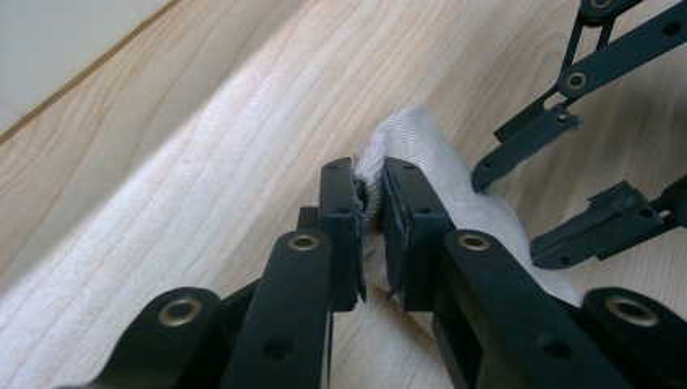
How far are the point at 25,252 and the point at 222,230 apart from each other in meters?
0.06

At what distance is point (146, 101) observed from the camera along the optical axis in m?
0.14

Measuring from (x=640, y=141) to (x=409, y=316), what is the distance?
5.73 inches

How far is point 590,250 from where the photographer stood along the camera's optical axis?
0.376 feet

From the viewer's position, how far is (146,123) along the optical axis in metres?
0.13

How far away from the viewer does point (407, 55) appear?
16.3 centimetres

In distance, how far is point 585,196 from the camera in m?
0.15

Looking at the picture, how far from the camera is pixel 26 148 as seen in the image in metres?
0.12

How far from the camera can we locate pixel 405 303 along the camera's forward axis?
8.5cm

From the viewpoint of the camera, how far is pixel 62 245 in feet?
0.38

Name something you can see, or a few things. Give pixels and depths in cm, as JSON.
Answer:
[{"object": "cloth", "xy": [422, 138], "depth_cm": 10.5}]

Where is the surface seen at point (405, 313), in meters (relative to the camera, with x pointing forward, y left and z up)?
(0.126, -0.022, -0.043)

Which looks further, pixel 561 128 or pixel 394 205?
pixel 561 128

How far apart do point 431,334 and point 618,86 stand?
161 millimetres

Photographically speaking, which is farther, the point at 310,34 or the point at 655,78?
the point at 655,78

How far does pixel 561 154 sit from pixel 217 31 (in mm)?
162

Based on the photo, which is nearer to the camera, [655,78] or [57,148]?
[57,148]

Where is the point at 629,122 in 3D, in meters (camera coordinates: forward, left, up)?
(0.172, -0.141, 0.036)
